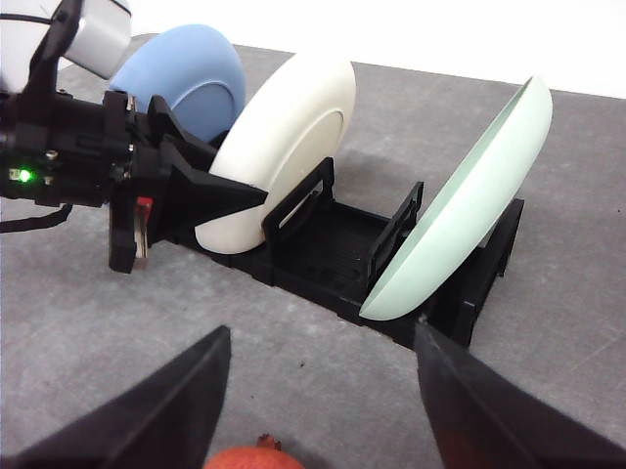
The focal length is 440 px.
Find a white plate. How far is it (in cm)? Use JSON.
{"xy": [487, 178], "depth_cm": 22.1}
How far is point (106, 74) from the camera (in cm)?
30.8
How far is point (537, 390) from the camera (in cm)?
31.4
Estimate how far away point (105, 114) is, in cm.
28.6
